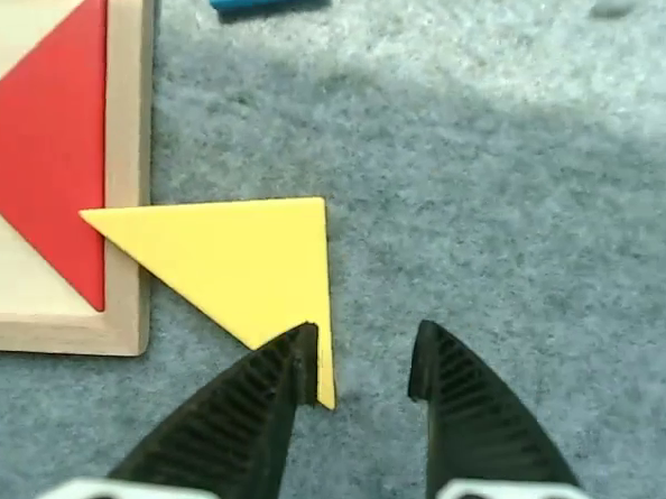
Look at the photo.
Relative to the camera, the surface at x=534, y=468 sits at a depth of 0.080 meters.
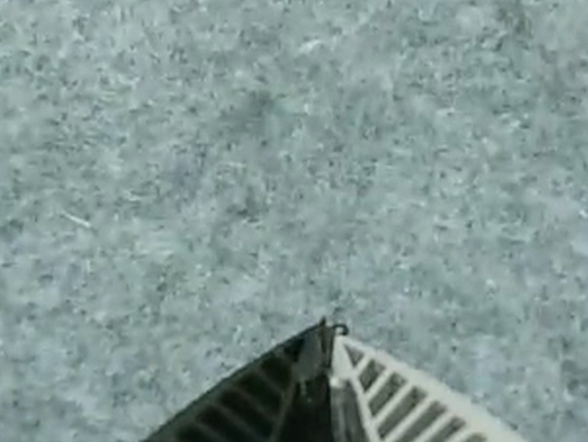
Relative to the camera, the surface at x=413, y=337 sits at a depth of 0.133 meters.
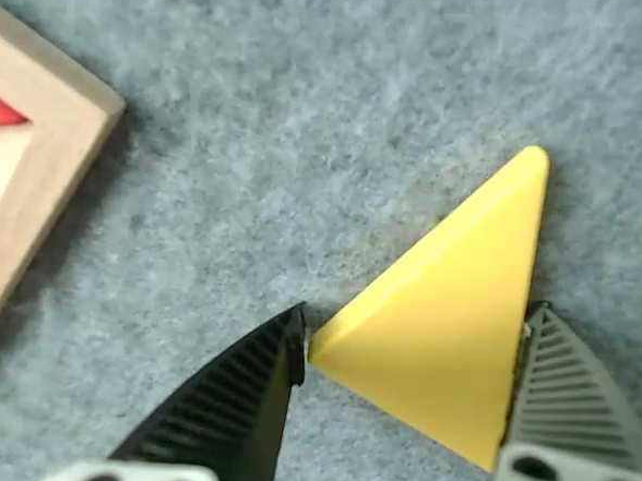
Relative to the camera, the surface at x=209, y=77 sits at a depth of 0.090 meters.
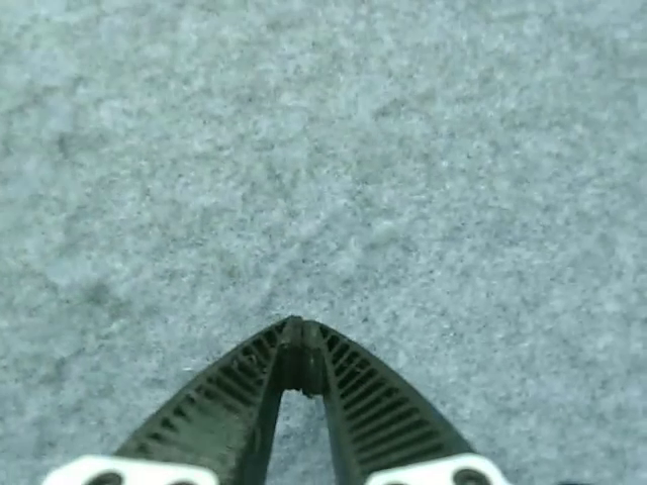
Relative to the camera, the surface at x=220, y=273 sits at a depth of 0.138 meters.
